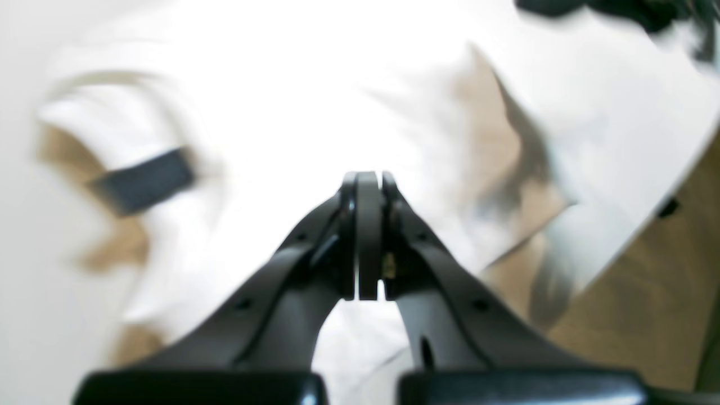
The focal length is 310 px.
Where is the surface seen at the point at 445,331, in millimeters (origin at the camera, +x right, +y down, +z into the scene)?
(17, 27, 66)

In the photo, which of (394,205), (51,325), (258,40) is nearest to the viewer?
(394,205)

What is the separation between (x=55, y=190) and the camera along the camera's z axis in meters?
0.168

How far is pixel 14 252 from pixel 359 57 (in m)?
0.232

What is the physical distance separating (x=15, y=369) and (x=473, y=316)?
21.2 cm

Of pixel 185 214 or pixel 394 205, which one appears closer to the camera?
pixel 394 205

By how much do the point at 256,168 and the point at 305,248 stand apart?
124 mm

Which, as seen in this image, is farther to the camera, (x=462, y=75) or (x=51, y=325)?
(x=462, y=75)

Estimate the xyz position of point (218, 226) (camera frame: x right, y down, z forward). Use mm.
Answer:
(-85, 12, 177)

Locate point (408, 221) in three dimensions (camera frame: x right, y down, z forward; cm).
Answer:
(1.3, 0.5, 9.2)

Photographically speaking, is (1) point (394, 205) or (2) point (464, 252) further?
(2) point (464, 252)

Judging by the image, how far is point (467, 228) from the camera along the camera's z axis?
203 mm

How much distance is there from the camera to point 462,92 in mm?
229

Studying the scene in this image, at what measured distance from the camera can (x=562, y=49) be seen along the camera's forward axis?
0.870ft

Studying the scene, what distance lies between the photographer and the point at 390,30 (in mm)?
234

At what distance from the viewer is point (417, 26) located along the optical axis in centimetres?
24.2

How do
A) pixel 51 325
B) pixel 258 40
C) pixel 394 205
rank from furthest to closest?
pixel 258 40 > pixel 51 325 > pixel 394 205

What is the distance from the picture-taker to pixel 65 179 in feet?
0.559

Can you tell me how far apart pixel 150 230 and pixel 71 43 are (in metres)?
0.144

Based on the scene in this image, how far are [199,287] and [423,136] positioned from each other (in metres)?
0.168

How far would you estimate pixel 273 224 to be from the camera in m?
0.182

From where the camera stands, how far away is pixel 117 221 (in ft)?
0.554

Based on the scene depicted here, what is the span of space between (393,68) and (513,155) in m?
0.108
